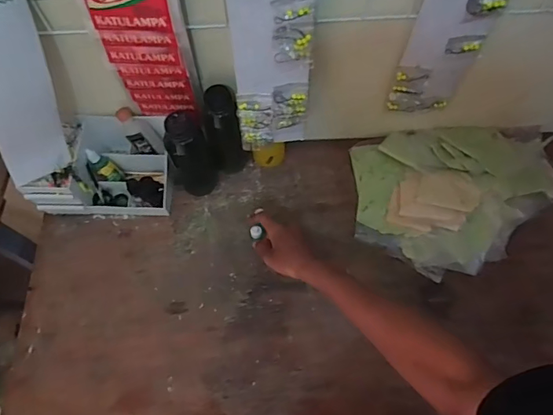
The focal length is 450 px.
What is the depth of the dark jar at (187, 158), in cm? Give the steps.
Endpoints: (174, 112), (204, 195)
Real size ≈ 14.6 cm
Size in the image = √((204 − 174)² + (195 − 112)²) = 88 px
Distance from the camera = focal length × real size / size in the image = 450 × 14.6 / 88 = 74.7 cm
